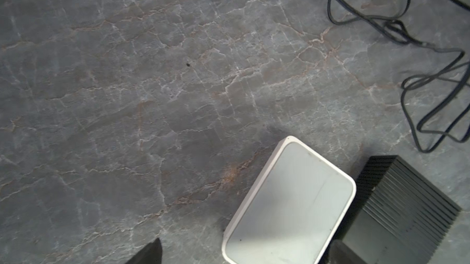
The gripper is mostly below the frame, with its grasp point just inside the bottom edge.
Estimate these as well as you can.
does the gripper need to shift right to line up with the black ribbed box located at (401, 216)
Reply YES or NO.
YES.

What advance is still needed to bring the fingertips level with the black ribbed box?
~1.6 inches.

